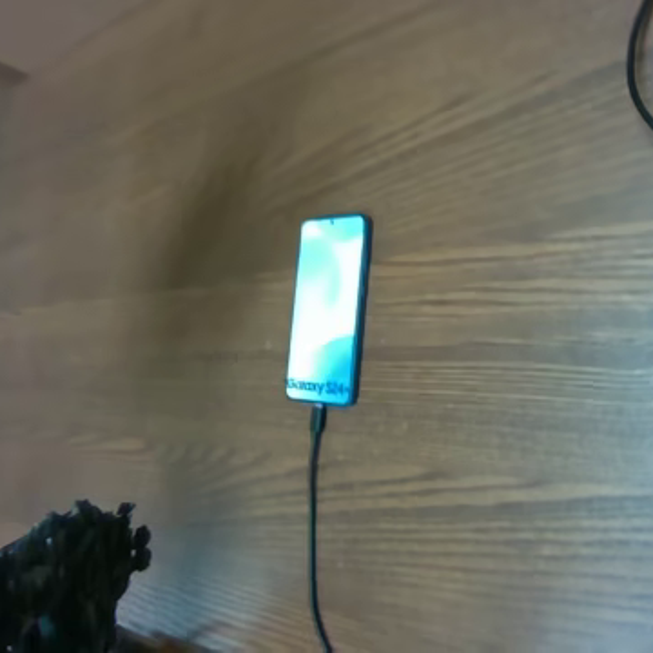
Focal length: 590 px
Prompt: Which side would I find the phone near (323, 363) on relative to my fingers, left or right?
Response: left

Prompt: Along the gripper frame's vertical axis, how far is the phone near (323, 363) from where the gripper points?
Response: 16.2 centimetres down

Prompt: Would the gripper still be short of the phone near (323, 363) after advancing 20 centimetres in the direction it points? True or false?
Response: true

